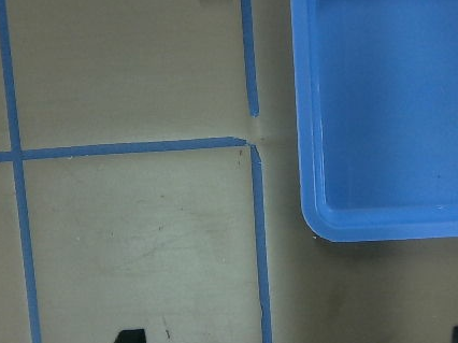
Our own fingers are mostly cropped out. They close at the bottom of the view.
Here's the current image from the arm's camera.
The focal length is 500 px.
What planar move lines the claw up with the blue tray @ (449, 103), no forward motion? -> Move the gripper 6.7 inches right and 2.8 inches up.
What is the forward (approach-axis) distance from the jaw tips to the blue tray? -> About 13.2 inches, forward only.
